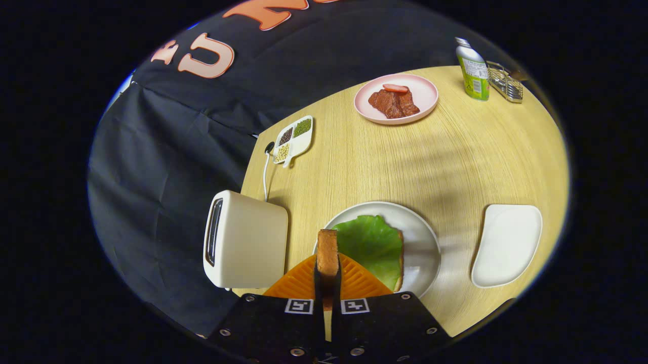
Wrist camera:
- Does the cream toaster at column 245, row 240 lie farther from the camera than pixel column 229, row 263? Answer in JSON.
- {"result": true}
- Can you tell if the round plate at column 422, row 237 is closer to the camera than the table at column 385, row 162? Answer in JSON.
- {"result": true}
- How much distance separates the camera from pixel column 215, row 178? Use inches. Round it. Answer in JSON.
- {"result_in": 33}
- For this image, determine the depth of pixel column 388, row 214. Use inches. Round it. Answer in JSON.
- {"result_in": 9}
